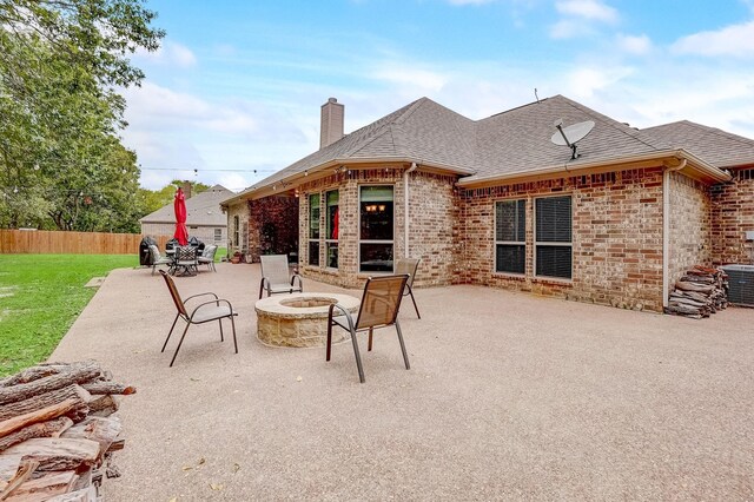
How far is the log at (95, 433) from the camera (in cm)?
189.5
